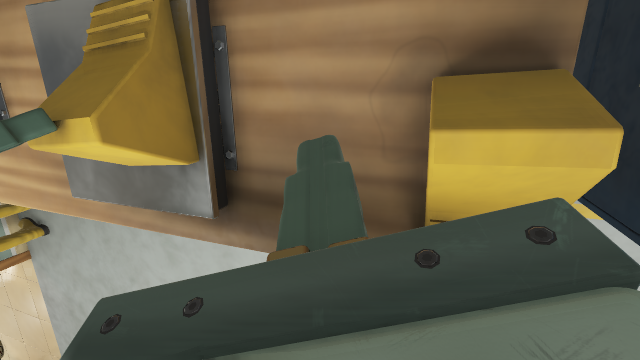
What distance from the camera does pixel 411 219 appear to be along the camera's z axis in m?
0.357

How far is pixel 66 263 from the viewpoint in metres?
2.267

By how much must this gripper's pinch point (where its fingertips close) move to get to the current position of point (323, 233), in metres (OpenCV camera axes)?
(0.000, 0.029, -0.061)

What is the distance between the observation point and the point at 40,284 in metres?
2.489

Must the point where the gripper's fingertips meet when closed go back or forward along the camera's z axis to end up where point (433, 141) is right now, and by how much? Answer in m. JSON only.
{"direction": "forward", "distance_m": 0.062}

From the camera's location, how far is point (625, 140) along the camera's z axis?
1.260 ft

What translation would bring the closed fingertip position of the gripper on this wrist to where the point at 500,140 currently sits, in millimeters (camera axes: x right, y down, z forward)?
(120, -13, 47)

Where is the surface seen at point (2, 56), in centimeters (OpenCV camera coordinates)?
(-57.0, -22.2, 53.4)

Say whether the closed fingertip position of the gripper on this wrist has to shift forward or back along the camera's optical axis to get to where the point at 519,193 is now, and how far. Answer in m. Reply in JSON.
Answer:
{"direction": "forward", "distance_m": 0.081}

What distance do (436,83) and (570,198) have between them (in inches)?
5.58

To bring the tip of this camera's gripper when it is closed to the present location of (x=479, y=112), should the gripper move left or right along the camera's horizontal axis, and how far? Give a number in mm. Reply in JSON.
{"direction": "right", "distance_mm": 117}

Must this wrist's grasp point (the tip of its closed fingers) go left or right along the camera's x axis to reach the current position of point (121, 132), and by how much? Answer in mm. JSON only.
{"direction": "left", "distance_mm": 191}

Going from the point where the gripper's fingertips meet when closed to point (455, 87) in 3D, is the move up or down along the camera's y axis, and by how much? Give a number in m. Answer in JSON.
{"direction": "up", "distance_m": 0.069}

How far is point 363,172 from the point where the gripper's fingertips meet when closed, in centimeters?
21.6

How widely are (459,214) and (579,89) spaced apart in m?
0.136

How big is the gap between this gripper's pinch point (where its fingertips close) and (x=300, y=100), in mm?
231

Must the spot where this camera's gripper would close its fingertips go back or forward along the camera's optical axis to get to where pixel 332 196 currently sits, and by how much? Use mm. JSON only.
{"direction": "back", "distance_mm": 49}

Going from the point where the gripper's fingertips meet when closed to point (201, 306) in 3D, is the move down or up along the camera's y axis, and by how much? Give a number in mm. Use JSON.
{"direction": "down", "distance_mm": 40}

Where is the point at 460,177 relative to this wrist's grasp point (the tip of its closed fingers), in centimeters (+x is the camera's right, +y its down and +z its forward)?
(10.7, 1.1, 7.6)
